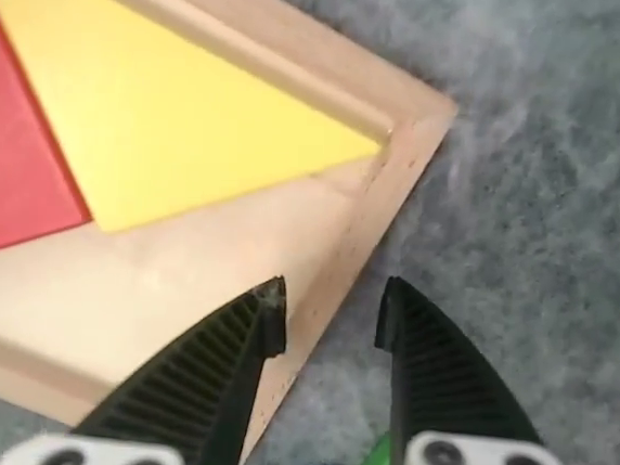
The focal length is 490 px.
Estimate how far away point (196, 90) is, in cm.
11.0
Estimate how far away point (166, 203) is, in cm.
11.8
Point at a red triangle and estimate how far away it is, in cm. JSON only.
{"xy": [4, 160], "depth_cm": 11.2}
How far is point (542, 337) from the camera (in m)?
0.139
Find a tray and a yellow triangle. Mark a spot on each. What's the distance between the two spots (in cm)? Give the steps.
Tray: pixel (334, 57), depth ≈ 10.9 cm
Yellow triangle: pixel (166, 117), depth ≈ 11.2 cm
Gap across the image ≈ 4.0 cm
Depth gap = 11.2 − 10.9 = 0.3 cm
Straight-line distance = √(gap across the image² + depth gap²) = √(4.0² + 0.3²) = 4.0 cm
